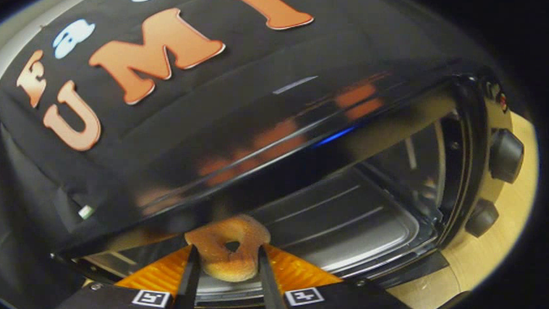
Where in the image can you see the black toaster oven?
(300, 118)

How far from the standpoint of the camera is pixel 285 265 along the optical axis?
0.344 feet

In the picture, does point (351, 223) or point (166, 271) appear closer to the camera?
point (166, 271)

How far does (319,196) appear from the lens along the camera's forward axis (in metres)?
0.201

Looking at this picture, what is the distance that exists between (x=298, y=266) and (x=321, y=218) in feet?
0.267

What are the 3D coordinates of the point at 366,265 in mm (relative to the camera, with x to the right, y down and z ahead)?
(75, 90, 129)

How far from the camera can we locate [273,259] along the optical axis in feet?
0.367

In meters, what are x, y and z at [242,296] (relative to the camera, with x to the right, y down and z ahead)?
(-0.019, 0.129, 0.134)

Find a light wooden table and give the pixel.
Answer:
[470,268]

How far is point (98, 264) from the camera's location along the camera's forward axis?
0.108 m

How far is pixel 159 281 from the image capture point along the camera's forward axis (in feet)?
0.250

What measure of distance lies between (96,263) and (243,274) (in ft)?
0.419

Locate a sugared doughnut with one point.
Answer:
(229,249)

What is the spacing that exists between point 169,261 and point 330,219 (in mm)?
133

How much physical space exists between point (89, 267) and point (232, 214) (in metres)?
0.153

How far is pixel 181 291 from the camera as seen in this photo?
0.237ft

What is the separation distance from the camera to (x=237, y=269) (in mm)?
116

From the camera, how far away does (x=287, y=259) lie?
112mm
